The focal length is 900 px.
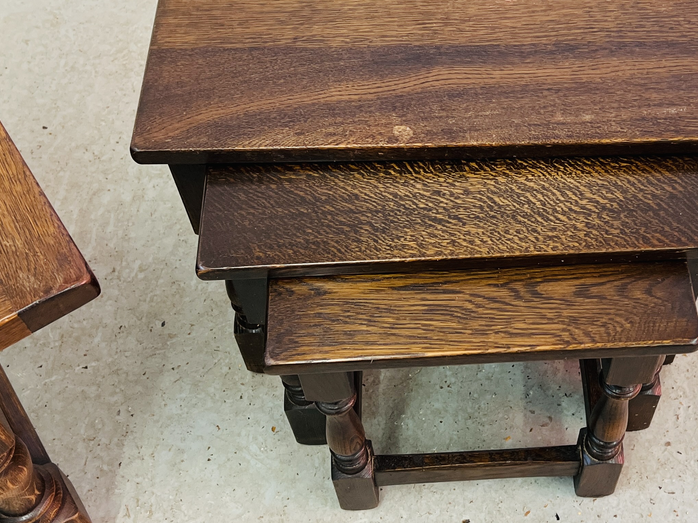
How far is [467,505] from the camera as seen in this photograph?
55.4 inches

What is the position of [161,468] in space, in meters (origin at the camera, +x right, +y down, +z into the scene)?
(-0.30, 0.33, 1.51)

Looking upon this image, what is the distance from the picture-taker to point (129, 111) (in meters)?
1.92

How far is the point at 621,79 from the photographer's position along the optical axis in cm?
105

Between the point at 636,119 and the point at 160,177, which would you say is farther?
the point at 160,177

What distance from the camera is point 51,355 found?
5.40ft

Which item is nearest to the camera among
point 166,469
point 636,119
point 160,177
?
point 636,119

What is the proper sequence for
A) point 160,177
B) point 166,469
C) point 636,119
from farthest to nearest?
point 160,177, point 166,469, point 636,119

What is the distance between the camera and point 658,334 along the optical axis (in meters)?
1.00

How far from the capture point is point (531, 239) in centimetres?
102

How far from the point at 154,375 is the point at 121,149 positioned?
51 centimetres

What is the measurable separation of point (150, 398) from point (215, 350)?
0.13 meters

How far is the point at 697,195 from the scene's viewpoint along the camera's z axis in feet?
3.38

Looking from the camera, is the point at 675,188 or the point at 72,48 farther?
the point at 72,48

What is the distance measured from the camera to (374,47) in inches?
44.2

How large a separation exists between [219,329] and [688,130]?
3.05ft

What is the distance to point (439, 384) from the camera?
5.04 ft

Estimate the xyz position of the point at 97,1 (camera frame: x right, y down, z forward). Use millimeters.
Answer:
(-563, -589, 2105)

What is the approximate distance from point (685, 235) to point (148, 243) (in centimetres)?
106

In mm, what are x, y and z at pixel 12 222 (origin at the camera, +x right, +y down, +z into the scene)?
(-344, -42, 985)

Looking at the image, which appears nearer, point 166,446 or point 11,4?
point 166,446

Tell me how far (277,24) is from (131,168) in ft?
2.52

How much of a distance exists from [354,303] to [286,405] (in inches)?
16.1
